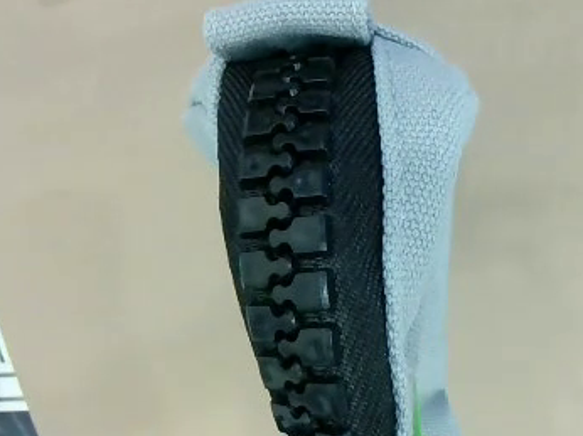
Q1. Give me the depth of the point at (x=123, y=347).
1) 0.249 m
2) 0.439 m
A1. 2

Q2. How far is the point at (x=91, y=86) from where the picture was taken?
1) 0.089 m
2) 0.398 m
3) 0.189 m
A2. 2

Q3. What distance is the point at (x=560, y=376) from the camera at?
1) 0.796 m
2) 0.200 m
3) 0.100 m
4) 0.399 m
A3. 4

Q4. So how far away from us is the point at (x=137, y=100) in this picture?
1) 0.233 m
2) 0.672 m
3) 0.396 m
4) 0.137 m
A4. 3

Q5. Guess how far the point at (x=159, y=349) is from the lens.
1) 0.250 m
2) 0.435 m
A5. 2

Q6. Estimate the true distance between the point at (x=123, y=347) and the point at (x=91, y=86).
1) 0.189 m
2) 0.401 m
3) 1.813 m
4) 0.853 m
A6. 1

